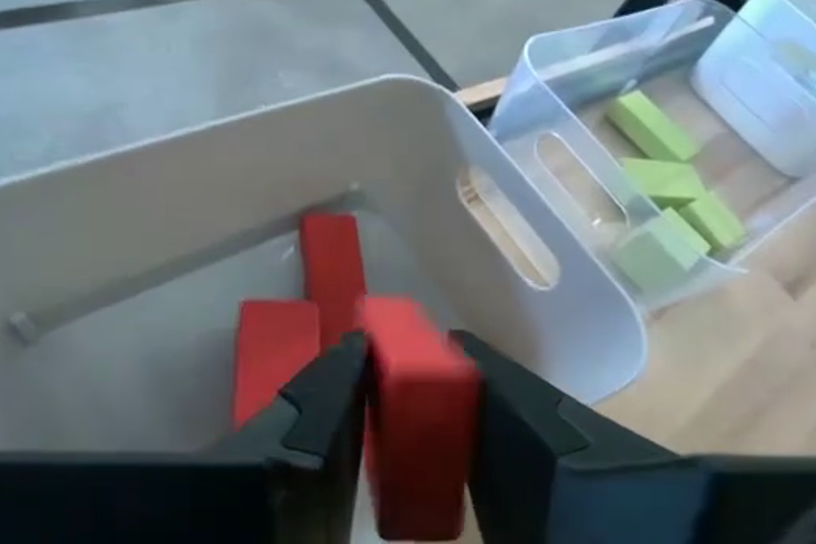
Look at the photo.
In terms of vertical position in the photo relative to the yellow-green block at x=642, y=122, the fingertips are further down.
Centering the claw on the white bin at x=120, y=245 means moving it 9.7 cm to the left and 0.2 cm up.
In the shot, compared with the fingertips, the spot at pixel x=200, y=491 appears lower.
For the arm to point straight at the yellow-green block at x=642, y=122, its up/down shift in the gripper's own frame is 3.2 cm up.
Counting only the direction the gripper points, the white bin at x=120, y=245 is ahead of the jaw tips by 7.2 cm.
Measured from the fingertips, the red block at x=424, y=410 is 2.9 cm away.
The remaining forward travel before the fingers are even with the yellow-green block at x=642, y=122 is 25.1 cm.
